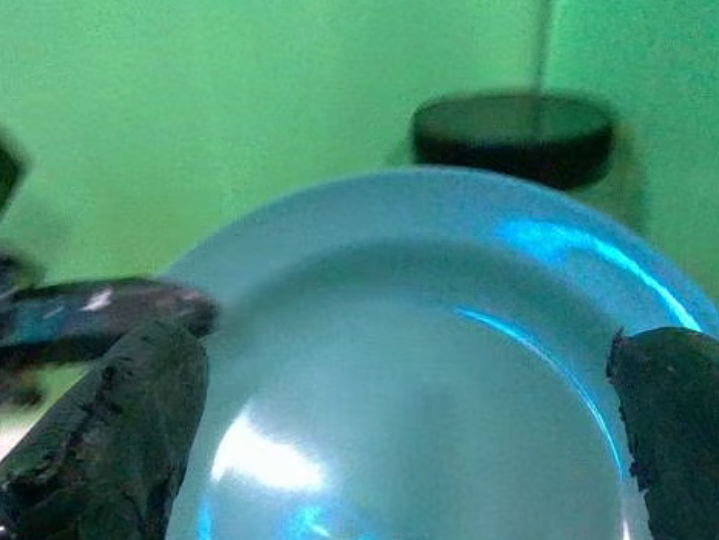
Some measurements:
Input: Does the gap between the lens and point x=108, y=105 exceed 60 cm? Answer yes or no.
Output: no
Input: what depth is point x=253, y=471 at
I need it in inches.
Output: about 8 in
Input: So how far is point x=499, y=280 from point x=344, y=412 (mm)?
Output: about 63 mm
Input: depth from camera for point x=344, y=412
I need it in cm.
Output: about 19 cm
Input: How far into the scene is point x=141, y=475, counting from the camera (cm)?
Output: about 8 cm
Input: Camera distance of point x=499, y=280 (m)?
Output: about 0.19 m
